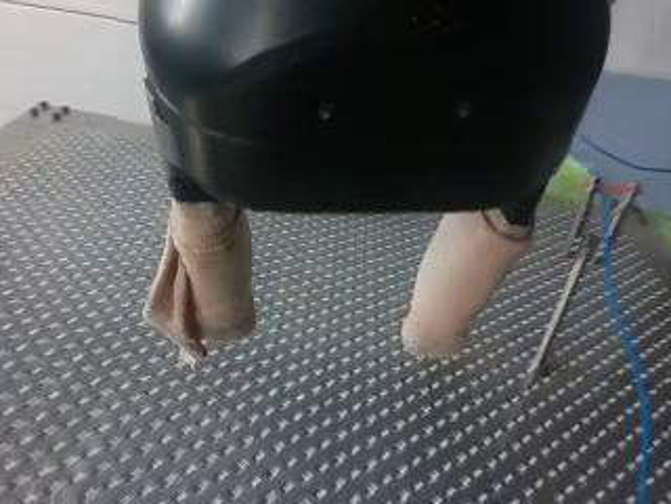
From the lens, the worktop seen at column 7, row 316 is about 46.7cm away.
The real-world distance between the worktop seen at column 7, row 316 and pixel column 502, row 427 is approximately 37.3cm.
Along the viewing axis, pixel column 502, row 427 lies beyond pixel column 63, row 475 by 9.8cm.
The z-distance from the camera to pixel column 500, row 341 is 55.0cm.
